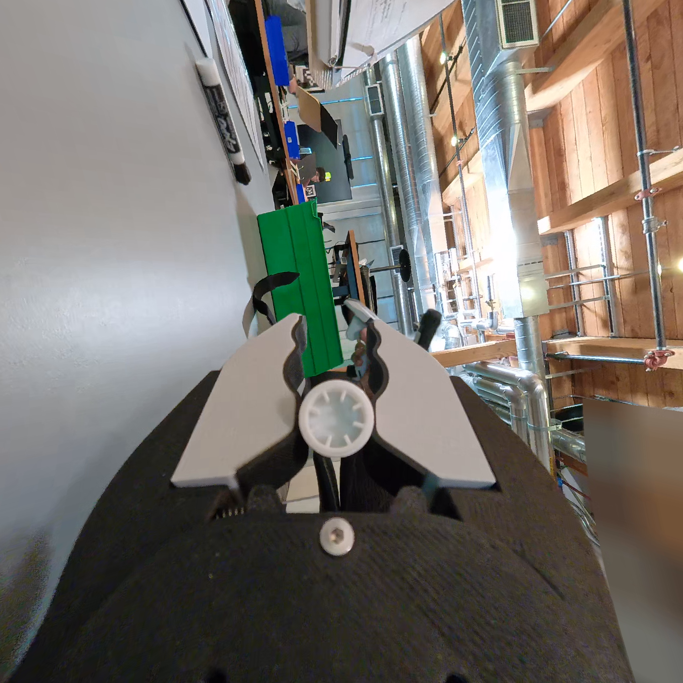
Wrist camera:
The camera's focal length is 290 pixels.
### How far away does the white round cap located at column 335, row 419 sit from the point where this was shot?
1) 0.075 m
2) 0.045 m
1

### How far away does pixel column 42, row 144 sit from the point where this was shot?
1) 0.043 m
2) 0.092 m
2

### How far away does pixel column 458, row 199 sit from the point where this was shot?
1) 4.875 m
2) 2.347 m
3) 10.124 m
1

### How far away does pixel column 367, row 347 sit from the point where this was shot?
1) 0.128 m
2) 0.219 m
1

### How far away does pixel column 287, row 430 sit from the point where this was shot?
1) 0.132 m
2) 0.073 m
2

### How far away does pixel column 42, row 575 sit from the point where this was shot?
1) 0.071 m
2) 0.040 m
1

